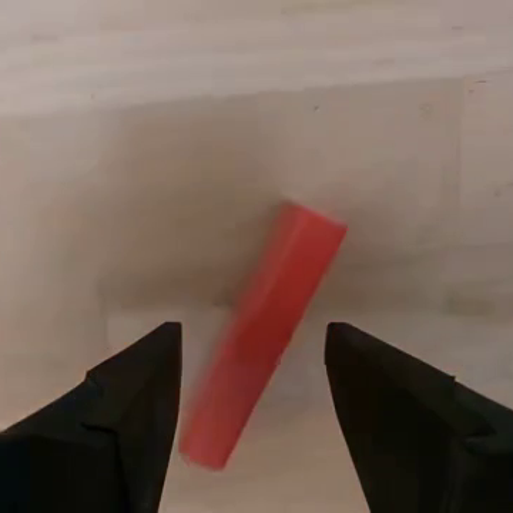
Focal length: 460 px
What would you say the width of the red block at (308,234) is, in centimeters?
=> 1.6cm
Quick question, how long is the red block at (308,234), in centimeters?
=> I'd say 7.8cm.
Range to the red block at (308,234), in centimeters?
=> Approximately 12.3cm.
